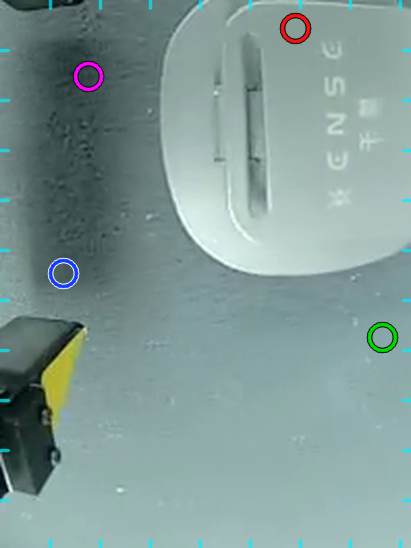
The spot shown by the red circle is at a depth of 9cm.
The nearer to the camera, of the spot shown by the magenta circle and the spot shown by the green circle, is the spot shown by the magenta circle.
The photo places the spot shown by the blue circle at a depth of 13cm.
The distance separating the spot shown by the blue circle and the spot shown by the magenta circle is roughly 6cm.
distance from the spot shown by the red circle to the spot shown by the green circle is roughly 10cm
